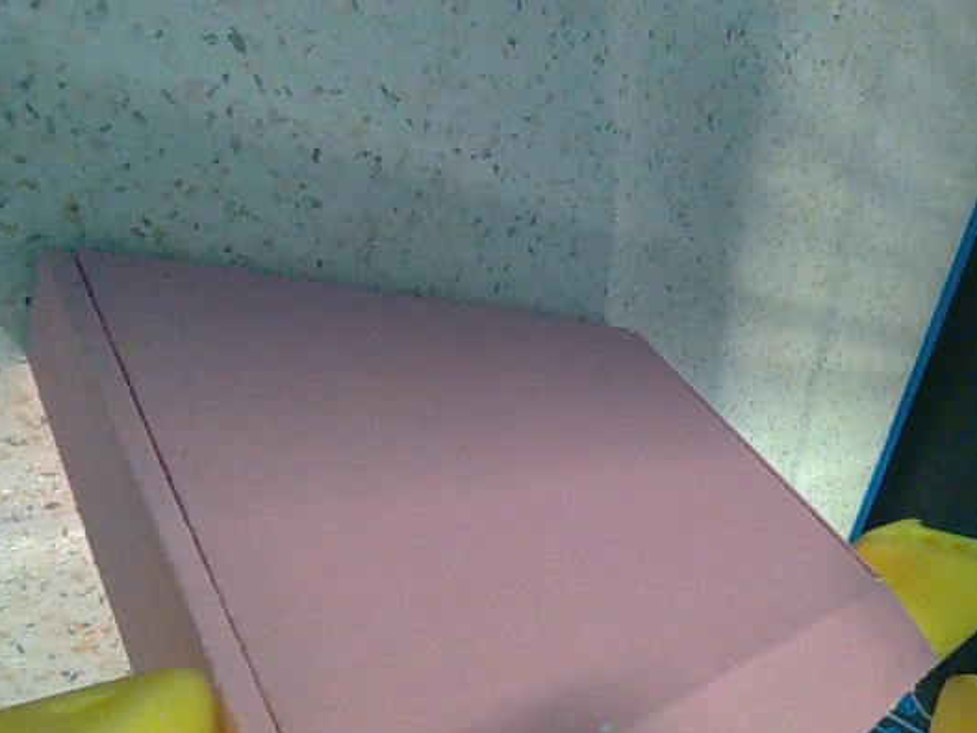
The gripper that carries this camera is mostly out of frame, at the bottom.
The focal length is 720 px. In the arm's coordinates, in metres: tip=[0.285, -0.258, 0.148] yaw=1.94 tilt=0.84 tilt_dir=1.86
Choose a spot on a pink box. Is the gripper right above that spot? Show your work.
Pink box: at (482, 579)
Going straight down, the gripper lands at: (362, 553)
Offset right in the picture ≈ 0.018 m
Offset up in the picture ≈ -0.012 m
Picture right, in the arm's axes = (cos(yaw), sin(yaw)) = (cos(1.94), sin(1.94)) = (-0.361, 0.933)
Picture up, in the arm's axes = (-sin(yaw), cos(yaw)) = (-0.933, -0.361)
Move = offset right × picture right + offset up × picture up = 0.018 × (-0.361, 0.933) + (-0.012) × (-0.933, -0.361) = (0.005, 0.021) m
New position = tip + move = (0.285, -0.258) + (0.005, 0.021) = (0.290, -0.237) m
Distance to move = √(0.005² + 0.021²) = 0.022 m
Lined up (within 0.02 m)? 0.022 ≥ 0.02, so no
